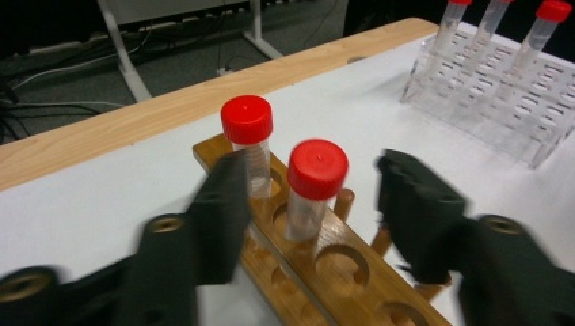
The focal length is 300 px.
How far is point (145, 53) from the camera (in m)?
1.675
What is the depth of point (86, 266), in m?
0.206
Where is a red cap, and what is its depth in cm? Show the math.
Pixel: (318, 159)
Edges: (309, 199), (324, 140)
Span in the image = √((324 - 309)² + (199 - 140)²) = 61 px
Physical span ≈ 2.1 cm
Depth = focal length · physical span / span in the image = 300 · 2.1 / 61 = 10.3 cm
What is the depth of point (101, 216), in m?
0.234
